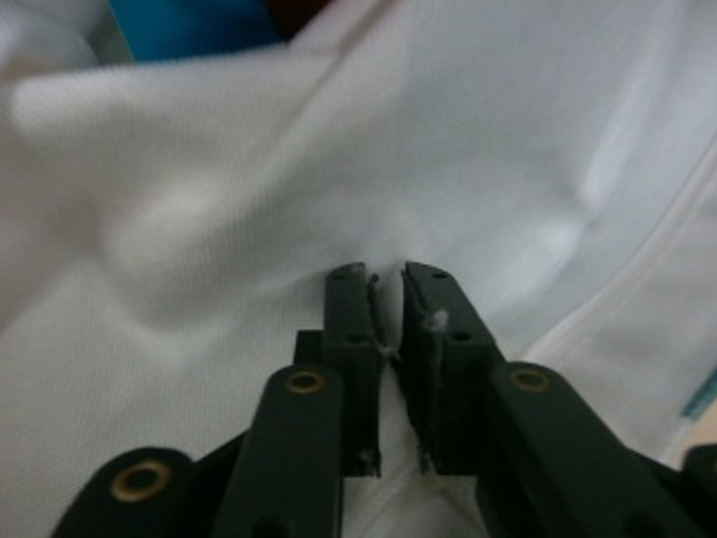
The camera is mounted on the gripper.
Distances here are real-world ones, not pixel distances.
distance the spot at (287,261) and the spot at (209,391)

30 mm

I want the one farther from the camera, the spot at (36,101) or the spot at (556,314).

the spot at (556,314)

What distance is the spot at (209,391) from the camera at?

94 mm

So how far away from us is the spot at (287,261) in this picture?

90 mm

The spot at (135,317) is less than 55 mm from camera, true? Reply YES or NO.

NO

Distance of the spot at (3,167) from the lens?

83 mm

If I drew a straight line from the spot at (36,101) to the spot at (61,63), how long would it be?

11 mm

